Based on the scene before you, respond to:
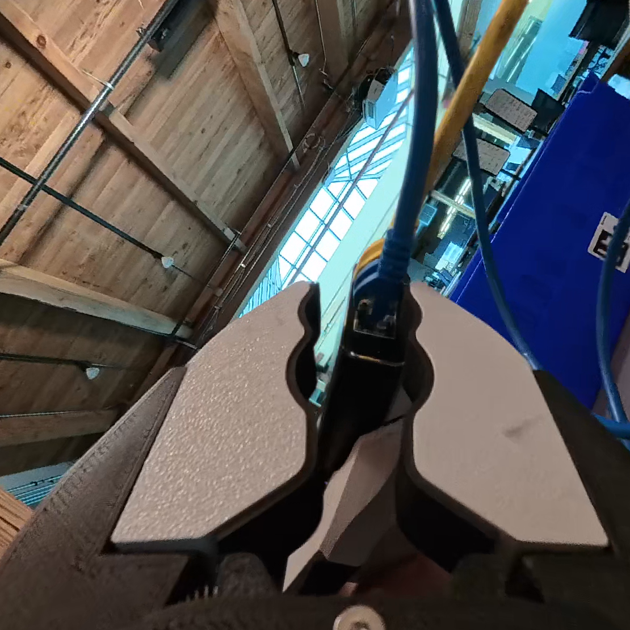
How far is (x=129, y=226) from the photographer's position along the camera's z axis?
4.22 meters

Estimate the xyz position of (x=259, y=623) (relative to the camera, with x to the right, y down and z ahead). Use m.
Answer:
(-0.006, 0.034, 0.052)

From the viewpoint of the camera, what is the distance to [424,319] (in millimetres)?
107

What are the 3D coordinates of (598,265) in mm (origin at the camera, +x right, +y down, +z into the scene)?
(197, -34, 295)

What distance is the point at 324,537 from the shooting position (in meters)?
0.15

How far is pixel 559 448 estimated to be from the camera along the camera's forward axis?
0.07m

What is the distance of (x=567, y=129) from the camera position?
32.7cm

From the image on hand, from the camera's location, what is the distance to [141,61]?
336.5cm

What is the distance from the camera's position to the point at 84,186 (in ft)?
11.75

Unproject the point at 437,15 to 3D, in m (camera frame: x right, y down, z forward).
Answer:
(0.036, -0.084, 0.125)

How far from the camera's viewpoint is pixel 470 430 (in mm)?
77

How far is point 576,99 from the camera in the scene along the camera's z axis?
338 millimetres
